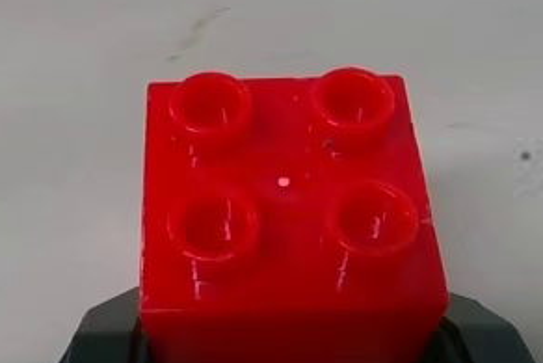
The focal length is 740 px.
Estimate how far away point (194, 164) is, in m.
0.082
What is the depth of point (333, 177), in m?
0.080
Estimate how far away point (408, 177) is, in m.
0.080
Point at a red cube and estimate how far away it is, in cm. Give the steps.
Location: (289, 257)
Edges: (141, 254), (437, 243)
Size in the image = √((437 − 141)² + (254 − 243)²) = 296 px
Actual size ≈ 3.1 cm
Depth = focal length × actual size / size in the image = 740 × 3.1 / 296 = 7.8 cm
